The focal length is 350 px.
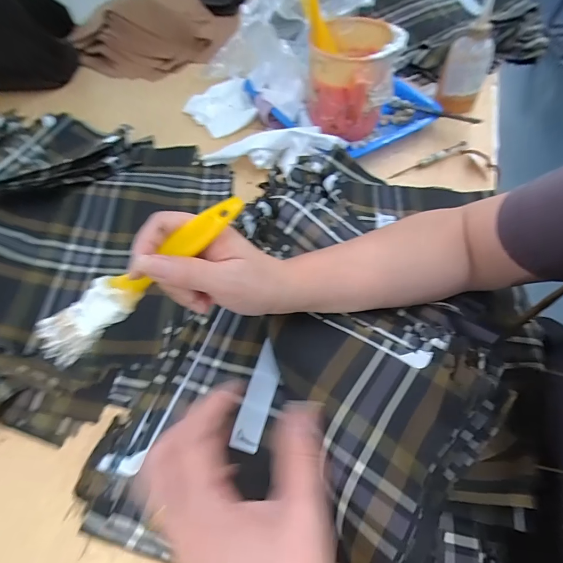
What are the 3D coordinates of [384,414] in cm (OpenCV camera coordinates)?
(7.5, 9.6, 25.4)

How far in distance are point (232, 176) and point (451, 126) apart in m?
0.33

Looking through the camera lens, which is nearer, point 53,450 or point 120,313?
point 120,313

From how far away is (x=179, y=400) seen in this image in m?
0.32

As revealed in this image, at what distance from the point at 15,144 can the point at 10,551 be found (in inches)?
17.30

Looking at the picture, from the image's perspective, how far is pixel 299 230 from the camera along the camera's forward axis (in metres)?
0.35

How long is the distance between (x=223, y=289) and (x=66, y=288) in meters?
0.25

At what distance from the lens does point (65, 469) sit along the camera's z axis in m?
0.30

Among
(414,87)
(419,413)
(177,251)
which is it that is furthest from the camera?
(414,87)

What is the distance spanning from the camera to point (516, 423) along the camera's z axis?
270 millimetres

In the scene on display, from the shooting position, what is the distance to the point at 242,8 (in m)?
0.49

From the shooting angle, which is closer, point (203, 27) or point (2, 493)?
point (2, 493)

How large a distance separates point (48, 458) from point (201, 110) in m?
0.52

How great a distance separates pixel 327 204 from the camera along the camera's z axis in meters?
0.39

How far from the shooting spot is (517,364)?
1.004 feet

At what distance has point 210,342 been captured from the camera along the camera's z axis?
0.35m

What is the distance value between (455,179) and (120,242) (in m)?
0.44

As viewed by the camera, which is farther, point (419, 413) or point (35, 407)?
point (35, 407)

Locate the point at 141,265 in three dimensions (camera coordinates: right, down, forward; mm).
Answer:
(-88, -10, 219)

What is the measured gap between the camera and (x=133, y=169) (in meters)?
0.49

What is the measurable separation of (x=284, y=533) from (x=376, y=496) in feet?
0.26

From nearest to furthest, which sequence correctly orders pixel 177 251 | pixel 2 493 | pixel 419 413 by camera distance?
pixel 177 251
pixel 419 413
pixel 2 493

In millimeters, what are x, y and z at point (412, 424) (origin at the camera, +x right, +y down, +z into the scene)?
(95, 103, 253)
